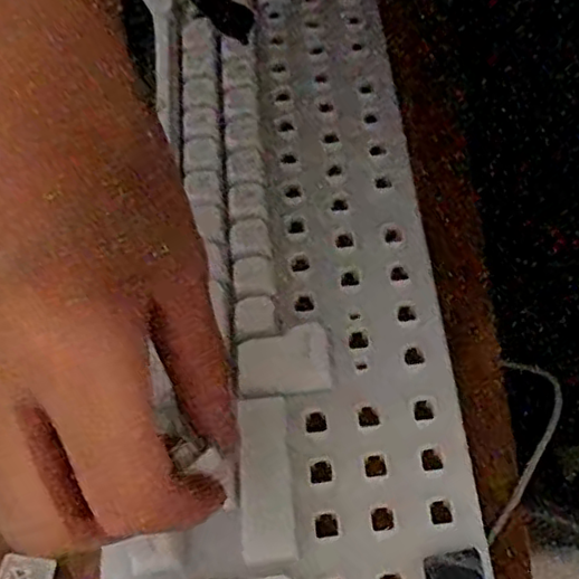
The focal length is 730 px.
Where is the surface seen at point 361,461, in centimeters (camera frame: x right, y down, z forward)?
(2.5, 6.0, 24.8)

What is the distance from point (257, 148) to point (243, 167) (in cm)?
1.2

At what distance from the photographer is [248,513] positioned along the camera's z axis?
240mm

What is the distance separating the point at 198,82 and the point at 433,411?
196 mm

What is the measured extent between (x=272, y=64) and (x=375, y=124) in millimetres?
61

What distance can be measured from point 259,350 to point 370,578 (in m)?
0.092

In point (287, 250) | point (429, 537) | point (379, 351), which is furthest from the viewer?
point (287, 250)

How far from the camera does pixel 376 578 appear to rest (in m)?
0.226

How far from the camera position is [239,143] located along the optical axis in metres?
0.334

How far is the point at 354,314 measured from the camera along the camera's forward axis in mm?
282

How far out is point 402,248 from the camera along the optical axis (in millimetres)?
298

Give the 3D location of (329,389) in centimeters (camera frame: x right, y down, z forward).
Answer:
(1.5, 3.7, 26.5)

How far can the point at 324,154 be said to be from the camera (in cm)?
33.0

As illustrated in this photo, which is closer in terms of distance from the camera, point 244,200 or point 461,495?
point 461,495

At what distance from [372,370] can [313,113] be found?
135 mm

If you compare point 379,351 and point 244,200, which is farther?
point 244,200

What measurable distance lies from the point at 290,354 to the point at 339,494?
2.23 inches

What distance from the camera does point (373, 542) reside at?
0.762ft

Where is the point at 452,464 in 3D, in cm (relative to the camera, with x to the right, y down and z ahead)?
(5.7, 6.1, 24.5)

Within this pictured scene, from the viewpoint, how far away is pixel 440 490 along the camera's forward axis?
0.240 metres

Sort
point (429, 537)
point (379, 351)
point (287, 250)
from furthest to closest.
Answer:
point (287, 250) > point (379, 351) > point (429, 537)

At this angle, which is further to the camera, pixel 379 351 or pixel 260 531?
pixel 379 351

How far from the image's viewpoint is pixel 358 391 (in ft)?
0.865
